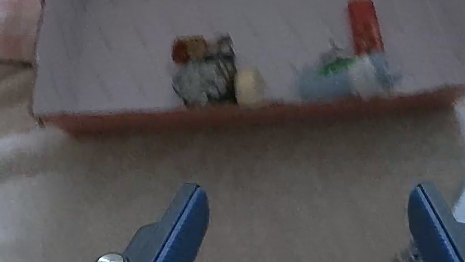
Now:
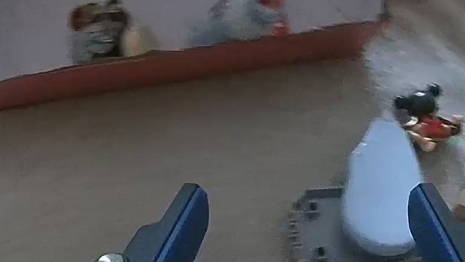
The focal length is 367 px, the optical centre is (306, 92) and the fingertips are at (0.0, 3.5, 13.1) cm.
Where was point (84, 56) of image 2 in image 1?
[199, 97]
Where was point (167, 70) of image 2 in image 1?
[278, 118]
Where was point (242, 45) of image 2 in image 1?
[361, 103]
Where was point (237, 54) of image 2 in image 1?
[349, 107]
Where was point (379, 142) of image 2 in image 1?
out of view
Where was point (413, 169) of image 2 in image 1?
out of view
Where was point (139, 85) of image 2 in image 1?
[246, 127]
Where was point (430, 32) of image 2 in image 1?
out of view
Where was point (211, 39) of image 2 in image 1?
[324, 90]
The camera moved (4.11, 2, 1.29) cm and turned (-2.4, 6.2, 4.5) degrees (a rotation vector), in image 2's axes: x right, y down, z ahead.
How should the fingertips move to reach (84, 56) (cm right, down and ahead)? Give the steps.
Same point in image 1: (199, 97)
Lens distortion: too large to triangulate
Estimated depth ≈ 17.0 cm
Right of the camera ≈ -11.9 cm
Down from the camera ≈ -1.9 cm
Offset = (right, down, depth) - fingertips = (-11.9, -1.9, 17.0) - (0.0, 3.5, 13.1) = (-11.9, -5.4, 3.9) cm
Between the fingers? no
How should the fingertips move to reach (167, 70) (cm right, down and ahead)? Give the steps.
Same point in image 1: (278, 118)
Lens distortion: too large to triangulate
Estimated depth ≈ 19.1 cm
Right of the camera ≈ -7.6 cm
Down from the camera ≈ -1.2 cm
Offset = (right, down, depth) - fingertips = (-7.6, -1.2, 19.1) - (0.0, 3.5, 13.1) = (-7.6, -4.7, 6.0) cm
Between the fingers? no
